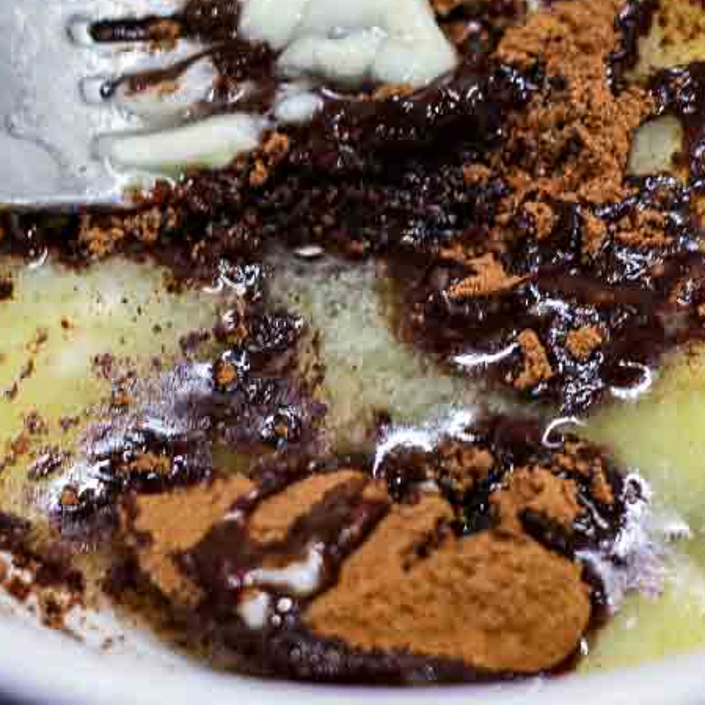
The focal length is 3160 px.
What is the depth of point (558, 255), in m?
0.312
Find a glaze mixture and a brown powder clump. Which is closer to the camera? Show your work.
Glaze mixture: at (498, 135), depth ≈ 31.9 cm
Brown powder clump: at (456, 594), depth ≈ 27.9 cm
Depths: 27.9 < 31.9
Answer: brown powder clump
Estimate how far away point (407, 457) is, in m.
0.302
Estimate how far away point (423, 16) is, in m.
0.325
